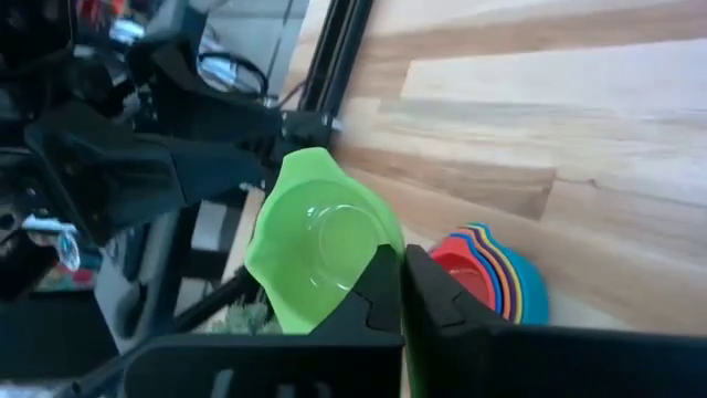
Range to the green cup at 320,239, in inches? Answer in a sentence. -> The green cup at 320,239 appears at a camera distance of 5.2 inches.
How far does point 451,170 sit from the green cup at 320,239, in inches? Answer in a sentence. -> The straight-line distance between the green cup at 320,239 and point 451,170 is 8.7 inches.
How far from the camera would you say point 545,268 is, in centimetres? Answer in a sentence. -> Along the camera's viewing axis, point 545,268 is 25.3 centimetres out.
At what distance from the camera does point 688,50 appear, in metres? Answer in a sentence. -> The depth of point 688,50 is 0.217 metres.
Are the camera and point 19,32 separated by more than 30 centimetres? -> no
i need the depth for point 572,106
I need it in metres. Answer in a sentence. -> The depth of point 572,106 is 0.260 metres.
